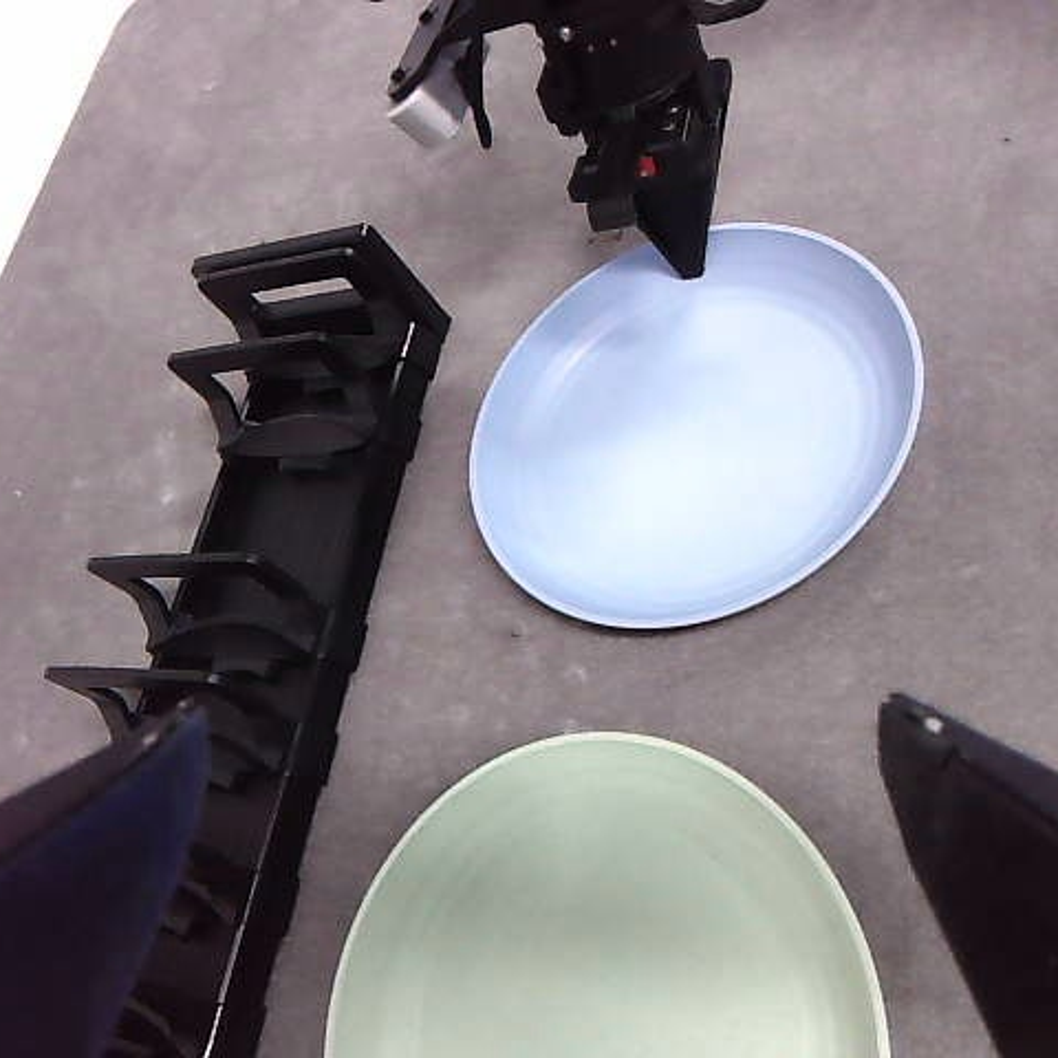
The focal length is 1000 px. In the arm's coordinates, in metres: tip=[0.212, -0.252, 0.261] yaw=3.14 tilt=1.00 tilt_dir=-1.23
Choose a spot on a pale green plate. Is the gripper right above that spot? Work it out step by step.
Pale green plate: at (605, 893)
Spot straight below the gripper: (916, 978)
Offset right in the picture ≈ -0.103 m
Offset up in the picture ≈ 0.035 m
Picture right, in the arm's axes = (cos(yaw), sin(yaw)) = (cos(3.14), sin(3.14)) = (-1.000, 0.002)
Picture up, in the arm's axes = (-sin(yaw), cos(yaw)) = (-0.002, -1.000)
Move = offset right * picture right + offset up * picture up = -0.103 * (-1.000, 0.002) + 0.035 * (-0.002, -1.000) = (0.103, -0.035) m
Target = tip + move = (0.212, -0.252) + (0.103, -0.035) = (0.315, -0.287) m
Distance to move = sqrt(0.103^2 + (-0.035)^2) = 0.109 m
Lined up (within 0.02 m)? 0.109 >= 0.02, so no
